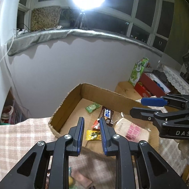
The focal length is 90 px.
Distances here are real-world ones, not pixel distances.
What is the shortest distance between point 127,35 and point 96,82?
49.07 inches

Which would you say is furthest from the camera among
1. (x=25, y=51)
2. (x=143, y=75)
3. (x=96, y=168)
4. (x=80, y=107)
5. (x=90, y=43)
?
(x=143, y=75)

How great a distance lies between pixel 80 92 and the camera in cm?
28.6

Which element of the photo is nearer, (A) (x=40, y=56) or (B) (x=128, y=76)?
(A) (x=40, y=56)

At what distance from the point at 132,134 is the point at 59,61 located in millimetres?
553

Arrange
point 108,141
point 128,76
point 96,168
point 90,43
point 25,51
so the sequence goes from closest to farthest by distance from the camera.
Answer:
point 108,141 → point 96,168 → point 25,51 → point 90,43 → point 128,76

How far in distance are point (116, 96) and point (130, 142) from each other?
0.653 feet

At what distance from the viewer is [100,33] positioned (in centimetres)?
49.3

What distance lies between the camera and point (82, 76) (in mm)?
673

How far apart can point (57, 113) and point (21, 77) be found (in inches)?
20.87

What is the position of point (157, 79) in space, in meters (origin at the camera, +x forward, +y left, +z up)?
(0.749, -0.657, 0.164)

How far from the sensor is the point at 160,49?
1.615 m

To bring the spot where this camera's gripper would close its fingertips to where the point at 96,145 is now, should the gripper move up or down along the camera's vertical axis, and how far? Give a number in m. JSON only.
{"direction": "down", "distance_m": 0.087}

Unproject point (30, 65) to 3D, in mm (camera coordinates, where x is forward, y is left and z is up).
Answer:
(442, 406, 192)

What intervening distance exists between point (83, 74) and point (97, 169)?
0.607 meters

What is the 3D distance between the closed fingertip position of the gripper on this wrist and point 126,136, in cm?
11.3

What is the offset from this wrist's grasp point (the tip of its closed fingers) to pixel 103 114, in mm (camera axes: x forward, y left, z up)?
(103, -29, -14)

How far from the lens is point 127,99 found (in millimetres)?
255

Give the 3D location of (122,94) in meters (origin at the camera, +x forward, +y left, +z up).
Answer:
(0.837, -0.272, 0.004)

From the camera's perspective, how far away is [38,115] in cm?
75.7

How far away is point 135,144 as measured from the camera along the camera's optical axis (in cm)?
6.6

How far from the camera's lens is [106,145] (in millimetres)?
69

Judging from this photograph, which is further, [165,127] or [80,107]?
[80,107]

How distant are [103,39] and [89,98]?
455mm

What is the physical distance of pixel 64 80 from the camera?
0.631 meters

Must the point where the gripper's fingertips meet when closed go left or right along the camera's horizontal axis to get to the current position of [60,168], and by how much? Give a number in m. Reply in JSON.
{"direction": "left", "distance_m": 0.017}

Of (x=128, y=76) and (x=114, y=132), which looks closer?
(x=114, y=132)
